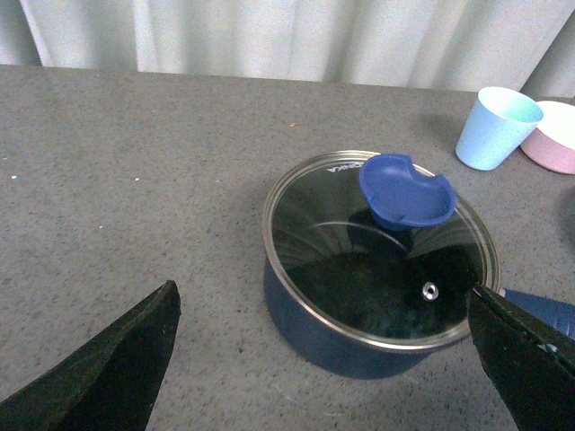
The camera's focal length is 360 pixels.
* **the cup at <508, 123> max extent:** 103 millimeters.
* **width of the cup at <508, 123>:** 65 millimeters.
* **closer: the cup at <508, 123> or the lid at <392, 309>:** The lid.
